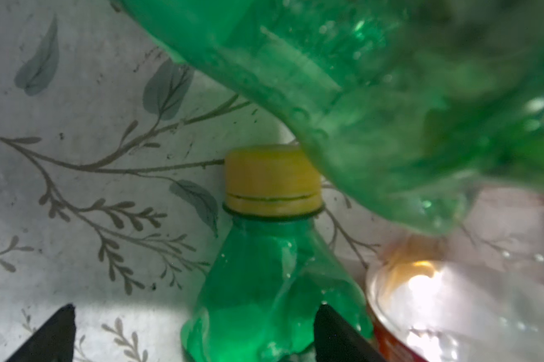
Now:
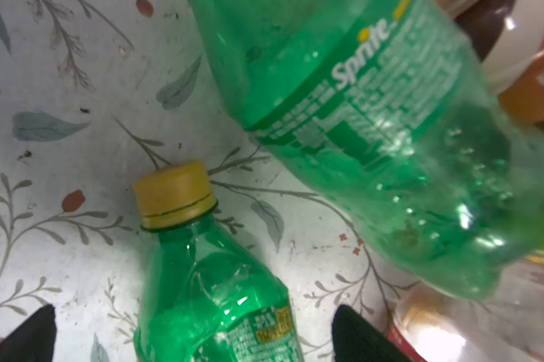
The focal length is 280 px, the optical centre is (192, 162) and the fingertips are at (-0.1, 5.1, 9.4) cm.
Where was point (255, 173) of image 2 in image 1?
[164, 148]
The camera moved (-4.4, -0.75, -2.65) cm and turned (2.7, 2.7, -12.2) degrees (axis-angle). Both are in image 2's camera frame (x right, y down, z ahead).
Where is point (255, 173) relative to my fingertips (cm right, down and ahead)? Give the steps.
In image 1: (164, 148)
Lens distortion: small
Corrected for the turn = (164, 148) rotated by (-2.7, -2.7, 12.2) degrees = (153, 154)
Disparity in x = 153 − 255 = -102 px
Pixels from centre = 153 − 192 = -39 px
Depth = (focal length × move right − pixels from centre × move ahead) ÷ disparity = (280 × (-4.4) − (-39) × (-2.65)) ÷ (-102) = (-1232 − 103.35) ÷ (-102) = -1335.35 ÷ (-102) = 13.1 cm
Right of the camera = (x − centre x) × depth ÷ focal length = (255 − 192) × 13.1 ÷ 280 = 2.9 cm
Down from the camera = (y − centre y) × depth ÷ focal length = (173 − 162) × 13.1 ÷ 280 = 0.5 cm
From the fingertips = (right, down, depth) − fingertips = (2.9, 0.5, 13.1) − (-0.1, 5.1, 9.4) = (3.0, -4.6, 3.7) cm
Between the fingers? no
